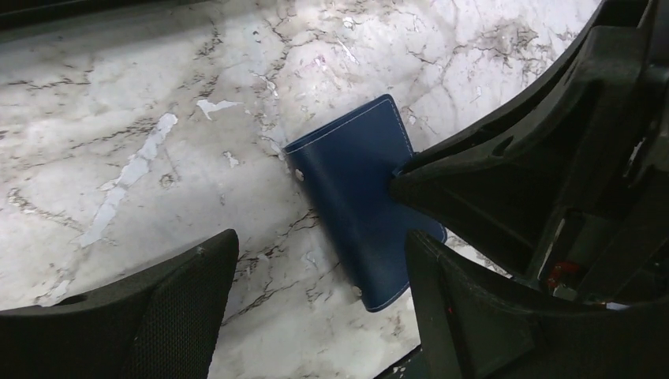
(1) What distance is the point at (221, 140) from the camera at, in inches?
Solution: About 6.3 in from the camera.
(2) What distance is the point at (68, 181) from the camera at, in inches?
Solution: About 5.1 in from the camera.
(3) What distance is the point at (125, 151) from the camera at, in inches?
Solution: About 5.5 in from the camera.
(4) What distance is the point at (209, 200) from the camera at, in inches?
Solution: About 6.2 in from the camera.
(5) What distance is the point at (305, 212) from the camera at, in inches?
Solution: About 7.3 in from the camera.
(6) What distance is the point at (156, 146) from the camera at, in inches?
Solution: About 5.7 in from the camera.
